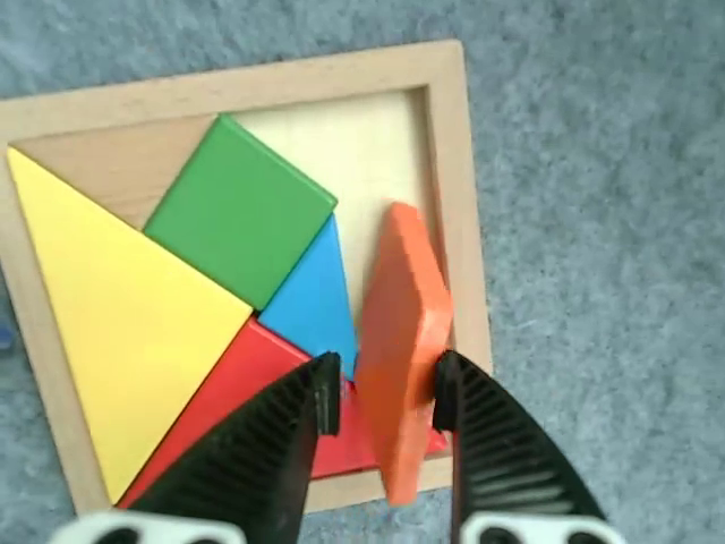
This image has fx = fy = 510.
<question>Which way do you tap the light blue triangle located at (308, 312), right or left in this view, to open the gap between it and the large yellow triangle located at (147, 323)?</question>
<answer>right</answer>
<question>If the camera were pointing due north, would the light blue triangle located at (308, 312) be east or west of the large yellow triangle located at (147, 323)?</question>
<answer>east</answer>
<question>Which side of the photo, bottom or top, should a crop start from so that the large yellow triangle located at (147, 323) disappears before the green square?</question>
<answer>bottom</answer>
